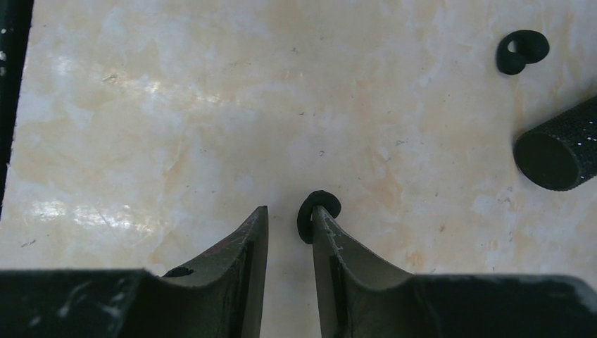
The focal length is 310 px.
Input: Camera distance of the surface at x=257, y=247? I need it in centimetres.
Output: Roughly 9.9 cm.
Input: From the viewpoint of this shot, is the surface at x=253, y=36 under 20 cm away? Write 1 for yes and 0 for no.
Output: 1
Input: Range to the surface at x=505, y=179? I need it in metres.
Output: Roughly 0.192 m.
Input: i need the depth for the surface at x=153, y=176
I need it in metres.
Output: Roughly 0.142 m.
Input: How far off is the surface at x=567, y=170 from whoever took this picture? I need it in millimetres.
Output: Roughly 162 mm.
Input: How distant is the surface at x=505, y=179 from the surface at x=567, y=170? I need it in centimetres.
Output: Roughly 3.3 cm.
